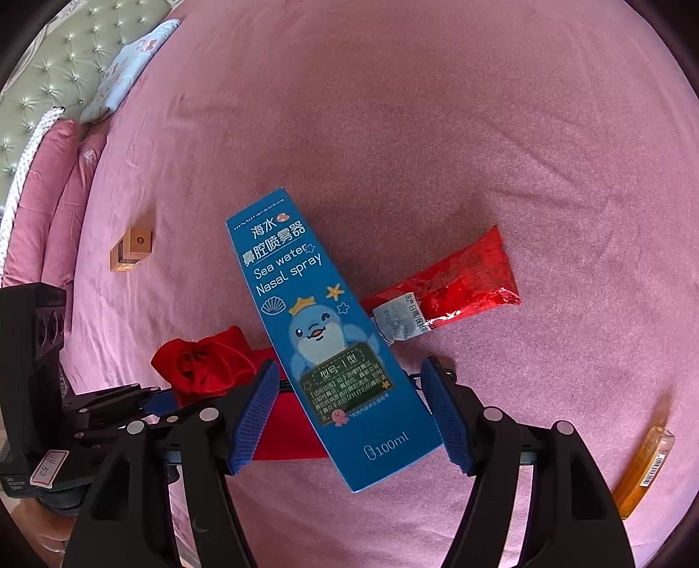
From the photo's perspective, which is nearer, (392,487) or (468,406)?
(468,406)

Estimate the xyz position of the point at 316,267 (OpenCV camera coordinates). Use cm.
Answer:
(-1.6, -1.3, 13.3)

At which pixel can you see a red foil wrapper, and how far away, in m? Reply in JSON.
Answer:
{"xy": [463, 275], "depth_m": 0.138}

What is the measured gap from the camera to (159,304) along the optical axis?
0.899 feet

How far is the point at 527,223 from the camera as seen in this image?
0.14 metres

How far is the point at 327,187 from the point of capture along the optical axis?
0.636 ft

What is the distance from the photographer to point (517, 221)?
0.15 meters

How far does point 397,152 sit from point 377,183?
0.098 feet

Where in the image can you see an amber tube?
(642, 467)

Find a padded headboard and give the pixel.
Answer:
(52, 66)

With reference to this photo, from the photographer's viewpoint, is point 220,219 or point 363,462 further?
point 220,219

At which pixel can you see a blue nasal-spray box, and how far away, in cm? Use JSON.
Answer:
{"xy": [323, 331], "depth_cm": 11.8}

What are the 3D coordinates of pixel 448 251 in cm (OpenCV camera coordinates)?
(6.5, -2.7, 16.3)

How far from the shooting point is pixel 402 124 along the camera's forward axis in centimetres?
17.4

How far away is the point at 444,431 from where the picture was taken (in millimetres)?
81

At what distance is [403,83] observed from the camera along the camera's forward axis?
173mm

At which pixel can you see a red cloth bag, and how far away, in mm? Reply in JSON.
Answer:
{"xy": [205, 362], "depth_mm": 153}

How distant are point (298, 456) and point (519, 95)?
34.7 centimetres

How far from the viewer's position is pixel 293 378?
0.370 feet

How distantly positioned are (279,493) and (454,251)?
26.2 centimetres

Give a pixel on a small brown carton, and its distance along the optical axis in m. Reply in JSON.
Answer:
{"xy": [131, 251], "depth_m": 0.265}

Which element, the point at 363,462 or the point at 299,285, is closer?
the point at 363,462

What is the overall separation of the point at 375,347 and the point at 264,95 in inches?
11.24
